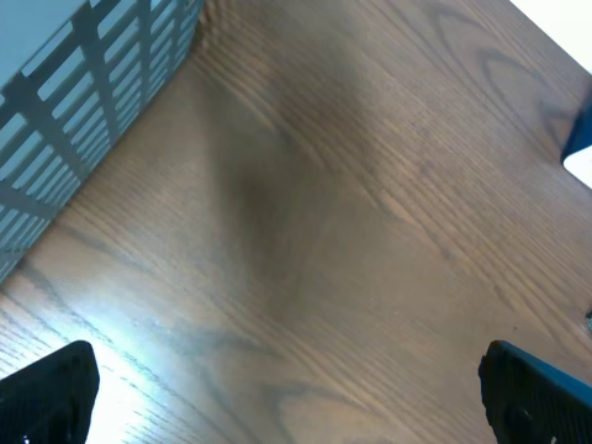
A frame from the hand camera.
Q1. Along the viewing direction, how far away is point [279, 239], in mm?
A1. Roughly 397 mm.

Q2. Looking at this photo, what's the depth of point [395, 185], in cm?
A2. About 44.1 cm from the camera.

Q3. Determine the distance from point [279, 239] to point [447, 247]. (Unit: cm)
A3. They're about 19.2 cm apart.

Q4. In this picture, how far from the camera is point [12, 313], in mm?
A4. Its depth is about 323 mm.

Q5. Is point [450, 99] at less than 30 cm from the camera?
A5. no

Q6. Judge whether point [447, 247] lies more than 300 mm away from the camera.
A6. yes

